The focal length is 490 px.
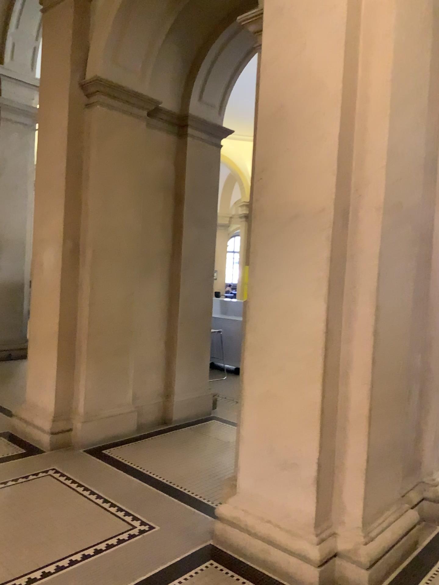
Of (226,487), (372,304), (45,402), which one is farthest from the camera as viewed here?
(45,402)

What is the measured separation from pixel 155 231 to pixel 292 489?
3032 millimetres

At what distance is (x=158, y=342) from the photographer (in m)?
4.95

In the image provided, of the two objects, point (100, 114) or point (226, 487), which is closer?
point (226, 487)

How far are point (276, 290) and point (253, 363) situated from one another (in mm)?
451

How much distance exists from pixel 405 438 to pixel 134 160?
10.8ft

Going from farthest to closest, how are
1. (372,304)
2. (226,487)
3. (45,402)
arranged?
(45,402) > (226,487) > (372,304)

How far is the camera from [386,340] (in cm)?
270

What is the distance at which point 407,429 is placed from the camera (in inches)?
127

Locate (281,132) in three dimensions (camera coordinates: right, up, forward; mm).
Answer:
(352, 862, 2746)

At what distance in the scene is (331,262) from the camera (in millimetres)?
2564

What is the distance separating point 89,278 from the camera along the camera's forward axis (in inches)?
169

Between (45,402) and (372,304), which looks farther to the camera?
(45,402)

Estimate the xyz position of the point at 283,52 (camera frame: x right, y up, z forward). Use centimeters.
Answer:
(36, 131, 275)

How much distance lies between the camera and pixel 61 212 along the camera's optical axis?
4.33 m

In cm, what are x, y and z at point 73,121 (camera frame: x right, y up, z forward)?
(-130, 147, 437)

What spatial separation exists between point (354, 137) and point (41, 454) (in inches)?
135

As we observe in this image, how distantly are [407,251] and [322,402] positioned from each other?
3.30ft

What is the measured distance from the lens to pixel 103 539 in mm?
2840

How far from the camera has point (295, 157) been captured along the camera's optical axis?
8.78 ft

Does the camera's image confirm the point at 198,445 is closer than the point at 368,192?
No

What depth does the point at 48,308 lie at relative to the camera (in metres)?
4.34

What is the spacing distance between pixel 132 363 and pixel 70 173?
73.0 inches
